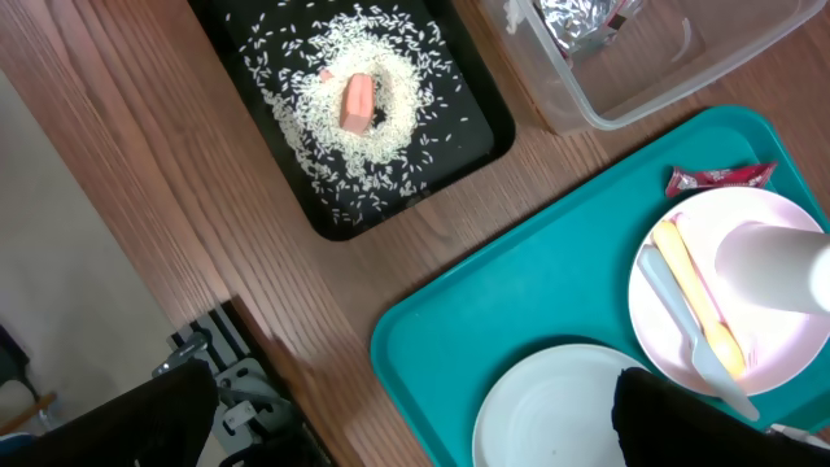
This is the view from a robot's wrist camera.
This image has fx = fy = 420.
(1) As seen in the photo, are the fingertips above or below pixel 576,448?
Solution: Above.
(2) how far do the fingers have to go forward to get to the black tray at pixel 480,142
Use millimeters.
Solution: Roughly 306 mm.
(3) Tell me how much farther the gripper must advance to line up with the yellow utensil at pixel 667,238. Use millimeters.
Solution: Roughly 260 mm.
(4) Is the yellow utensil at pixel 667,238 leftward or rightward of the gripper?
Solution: Right.
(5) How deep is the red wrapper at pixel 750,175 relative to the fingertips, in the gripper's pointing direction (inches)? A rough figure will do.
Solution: Roughly 11 in.
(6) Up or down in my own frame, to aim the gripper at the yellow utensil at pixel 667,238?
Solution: Down.
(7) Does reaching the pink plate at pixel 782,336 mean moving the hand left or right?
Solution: Right.
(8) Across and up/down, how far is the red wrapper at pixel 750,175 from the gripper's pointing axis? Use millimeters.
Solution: Right 292 mm, down 42 mm.
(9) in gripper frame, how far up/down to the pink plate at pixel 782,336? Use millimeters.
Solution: Down 179 mm.
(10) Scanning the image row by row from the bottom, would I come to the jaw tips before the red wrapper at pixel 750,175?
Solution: Yep.
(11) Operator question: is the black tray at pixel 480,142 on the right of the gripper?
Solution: Yep.
